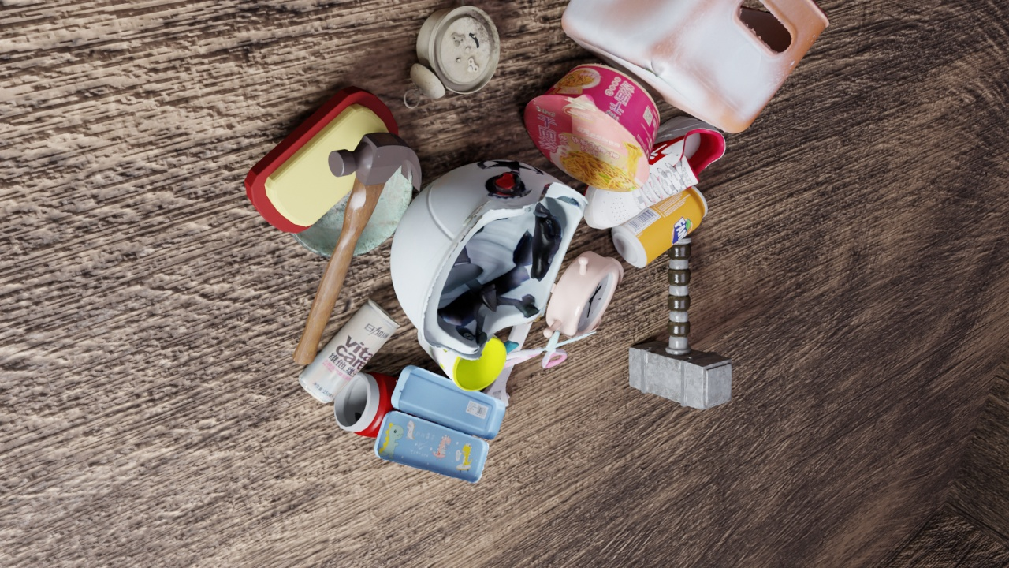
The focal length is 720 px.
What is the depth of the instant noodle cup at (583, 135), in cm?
92.0
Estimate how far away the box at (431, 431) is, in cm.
98.4
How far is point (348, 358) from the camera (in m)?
0.892
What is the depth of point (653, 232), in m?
1.086
